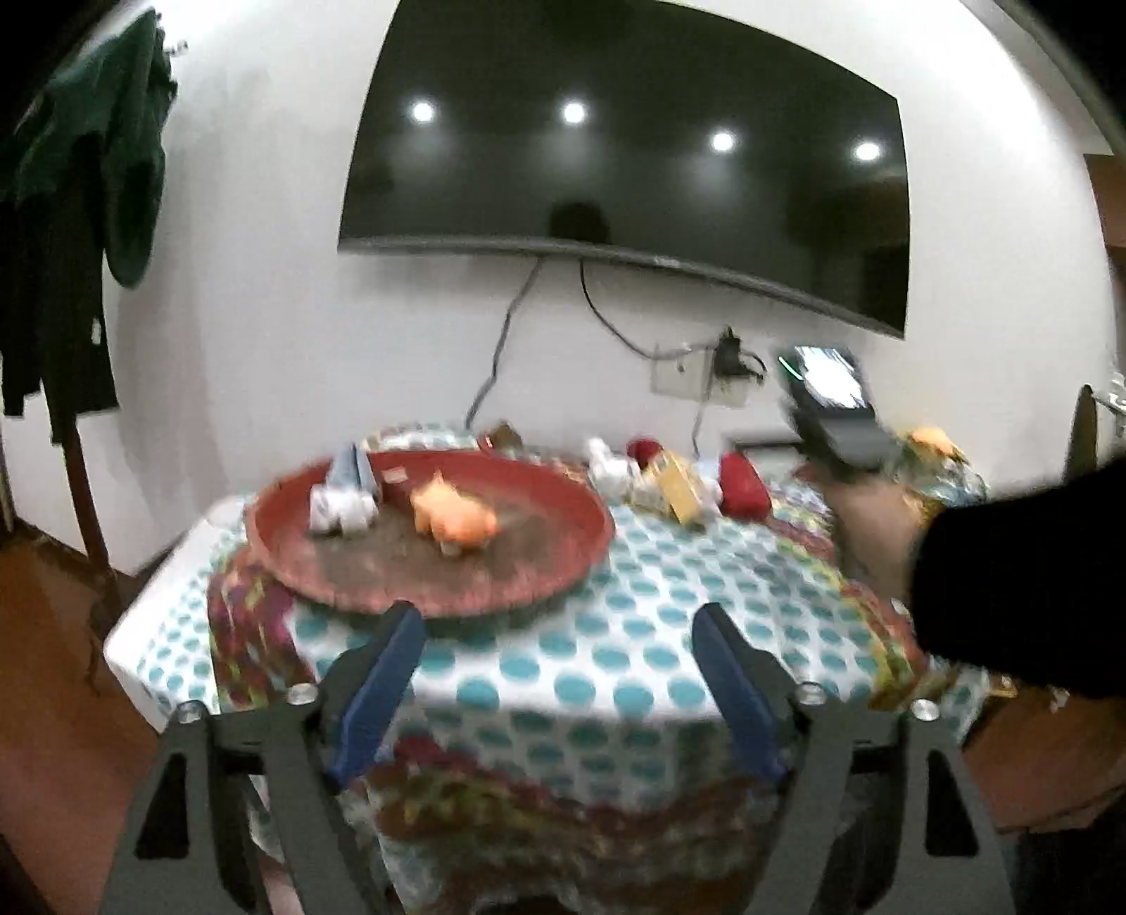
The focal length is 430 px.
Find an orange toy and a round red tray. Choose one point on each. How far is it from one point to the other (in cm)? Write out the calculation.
Orange toy: at (455, 519), depth ≈ 34.7 cm
Round red tray: at (557, 528), depth ≈ 43.6 cm
Gap in the image plane ≈ 8.4 cm
Depth gap = 43.6 - 34.7 = 8.9 cm
Distance = sqrt(gap in the image plane^2 + depth gap^2) = sqrt(8.4^2 + 8.9^2) = 12.2 cm
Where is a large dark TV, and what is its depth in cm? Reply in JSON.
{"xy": [635, 131], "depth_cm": 45.3}
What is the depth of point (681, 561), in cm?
39.7
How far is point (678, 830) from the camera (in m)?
0.279
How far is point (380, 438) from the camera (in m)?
0.607
